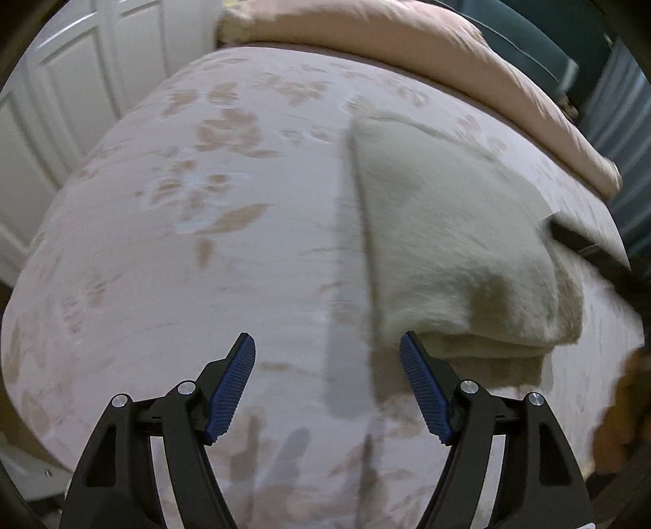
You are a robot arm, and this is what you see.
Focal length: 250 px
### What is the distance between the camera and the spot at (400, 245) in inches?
7.0

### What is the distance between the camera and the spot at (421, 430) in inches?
6.1

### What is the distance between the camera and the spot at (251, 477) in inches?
4.8

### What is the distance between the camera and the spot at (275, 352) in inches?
6.5

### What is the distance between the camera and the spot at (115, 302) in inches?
5.9

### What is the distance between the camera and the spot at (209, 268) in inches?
7.1

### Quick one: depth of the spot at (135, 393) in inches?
5.0

